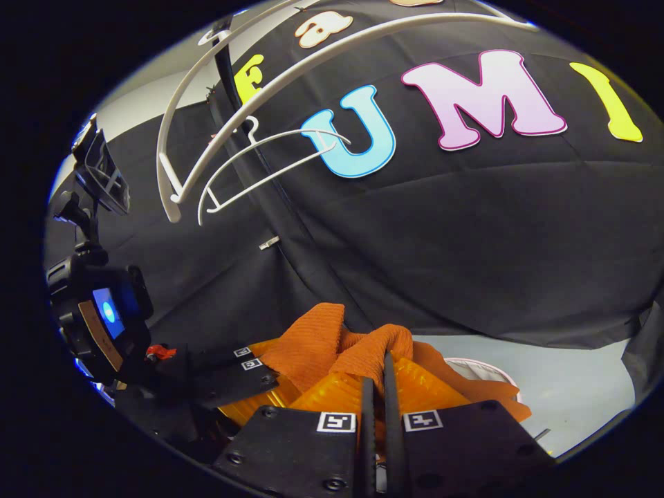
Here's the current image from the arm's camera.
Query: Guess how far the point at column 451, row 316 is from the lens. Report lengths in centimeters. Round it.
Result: The point at column 451, row 316 sits about 79 centimeters away.
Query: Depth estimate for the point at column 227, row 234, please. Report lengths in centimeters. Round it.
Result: Close to 98 centimeters.
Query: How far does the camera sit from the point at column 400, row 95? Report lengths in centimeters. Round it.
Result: Close to 42 centimeters.
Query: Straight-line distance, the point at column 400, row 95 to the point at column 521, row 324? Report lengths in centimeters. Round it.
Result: About 99 centimeters, straight-line.
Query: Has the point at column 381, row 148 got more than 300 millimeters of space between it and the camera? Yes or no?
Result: Yes
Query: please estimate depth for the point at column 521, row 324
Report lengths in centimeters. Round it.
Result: Its depth is about 57 centimeters.
